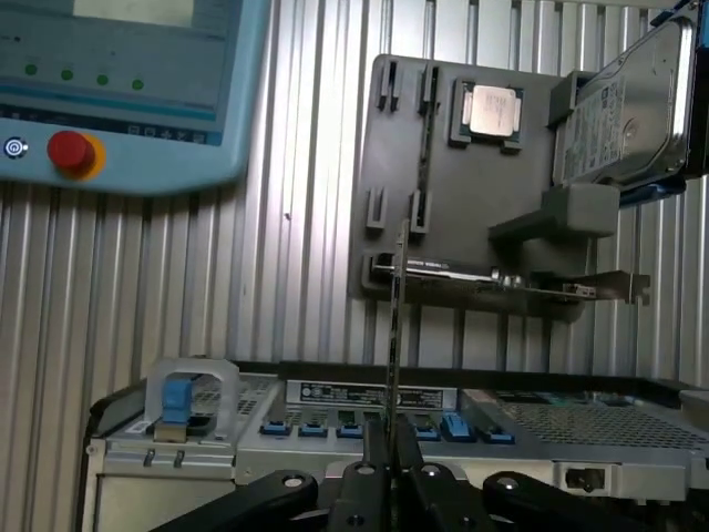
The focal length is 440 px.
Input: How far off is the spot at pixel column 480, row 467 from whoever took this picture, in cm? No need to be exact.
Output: 21 cm, roughly.
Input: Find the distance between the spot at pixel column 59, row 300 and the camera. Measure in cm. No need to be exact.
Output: Roughly 37 cm.
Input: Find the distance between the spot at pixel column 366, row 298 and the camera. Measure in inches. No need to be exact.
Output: Maybe 15 in.
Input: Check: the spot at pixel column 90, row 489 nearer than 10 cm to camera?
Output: no
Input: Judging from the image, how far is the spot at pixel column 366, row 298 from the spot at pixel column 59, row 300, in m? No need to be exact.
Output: That's roughly 0.27 m.
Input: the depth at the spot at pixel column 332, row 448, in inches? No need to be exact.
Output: 9 in from the camera.
